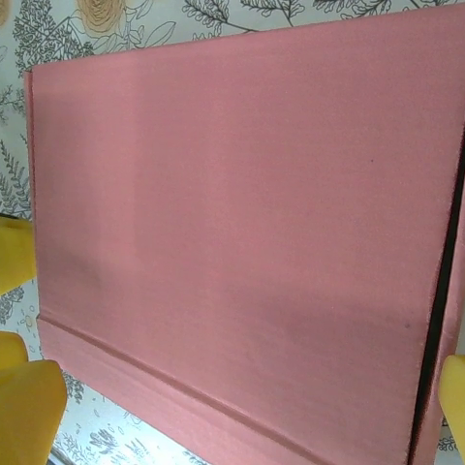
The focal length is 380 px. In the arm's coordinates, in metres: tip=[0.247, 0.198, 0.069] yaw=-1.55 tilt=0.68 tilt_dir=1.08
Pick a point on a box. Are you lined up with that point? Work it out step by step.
Box: at (245, 223)
Going straight down, the gripper lands at: (295, 344)
Offset right in the picture ≈ -0.018 m
Offset up in the picture ≈ 0.035 m
Picture right, in the arm's axes = (cos(yaw), sin(yaw)) = (cos(-1.55), sin(-1.55)) = (0.021, -1.000)
Picture up, in the arm's axes = (-sin(yaw), cos(yaw)) = (1.000, 0.021)
Move = offset right × picture right + offset up × picture up = -0.018 × (0.021, -1.000) + 0.035 × (1.000, 0.021) = (0.035, 0.019) m
New position = tip + move = (0.247, 0.198) + (0.035, 0.019) = (0.282, 0.217) m
Distance to move = √(0.035² + 0.019²) = 0.040 m
Lined up (within 0.02 m)? 0.040 ≥ 0.02, so no
